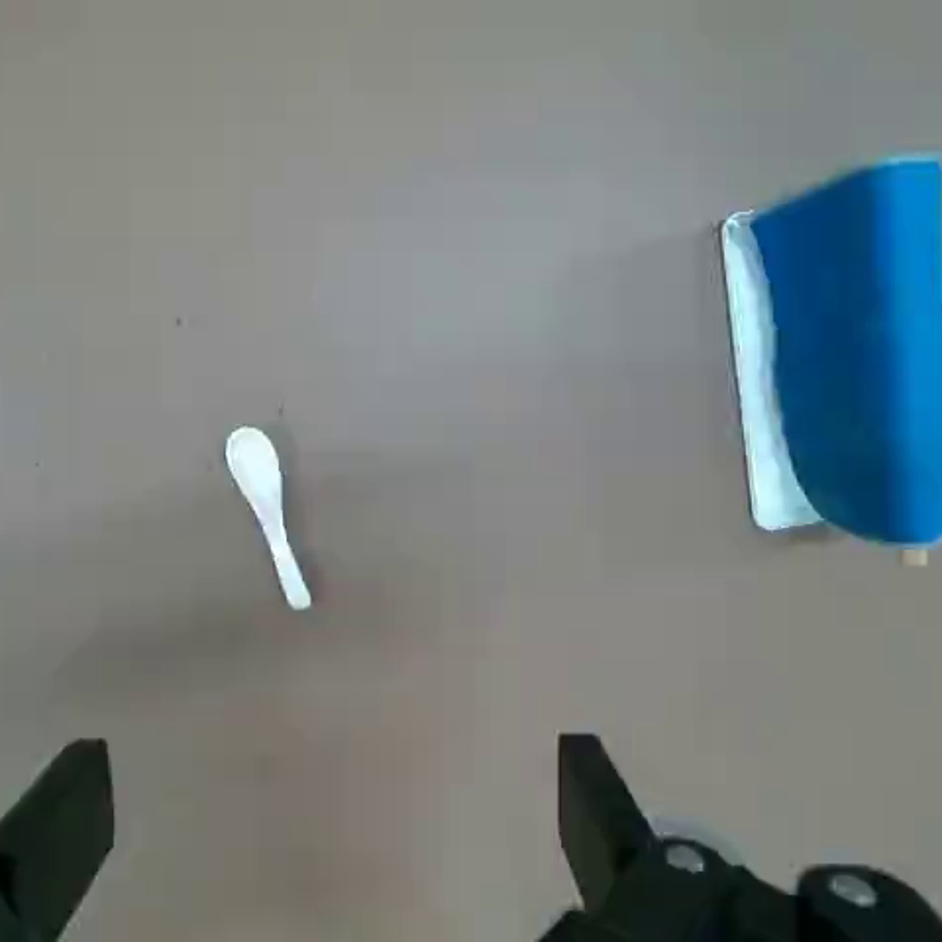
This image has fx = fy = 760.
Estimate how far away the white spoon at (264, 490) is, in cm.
58.2
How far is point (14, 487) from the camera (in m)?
0.582
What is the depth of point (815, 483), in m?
0.551
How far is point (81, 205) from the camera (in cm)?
55.3
